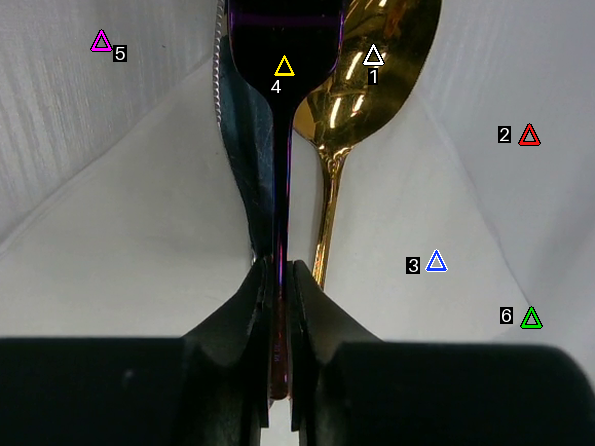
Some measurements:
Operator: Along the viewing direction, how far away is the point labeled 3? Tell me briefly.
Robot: Around 18.0 cm.
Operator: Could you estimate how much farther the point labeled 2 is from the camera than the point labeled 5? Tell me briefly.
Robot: 4.5 cm behind.
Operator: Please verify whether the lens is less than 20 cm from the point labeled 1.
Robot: yes
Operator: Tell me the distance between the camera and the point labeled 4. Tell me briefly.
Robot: Maybe 9.7 cm.
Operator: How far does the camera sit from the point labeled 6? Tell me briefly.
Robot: Maybe 21.8 cm.
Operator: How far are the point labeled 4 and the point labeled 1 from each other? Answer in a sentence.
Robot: The distance is about 3.3 cm.
